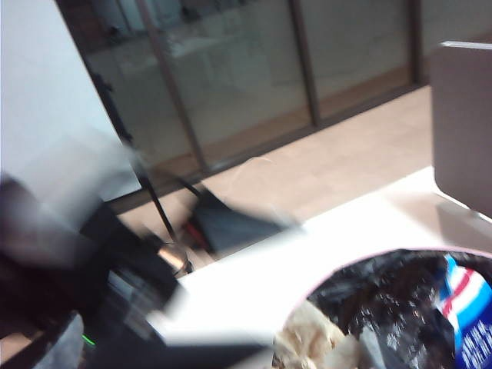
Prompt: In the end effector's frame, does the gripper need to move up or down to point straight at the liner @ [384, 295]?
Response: Down.

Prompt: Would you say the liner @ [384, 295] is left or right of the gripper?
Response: Right.

